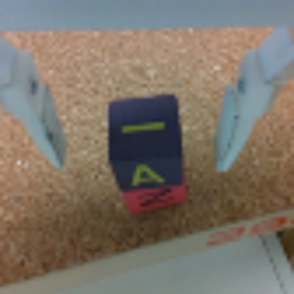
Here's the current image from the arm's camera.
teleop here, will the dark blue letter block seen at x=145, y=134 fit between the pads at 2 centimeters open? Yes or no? No.
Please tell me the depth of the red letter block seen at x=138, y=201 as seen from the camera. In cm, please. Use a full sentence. The camera is separated from the red letter block seen at x=138, y=201 by 21.4 centimeters.
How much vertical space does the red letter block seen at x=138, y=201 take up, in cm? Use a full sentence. The red letter block seen at x=138, y=201 rises 3.0 centimeters from the table.
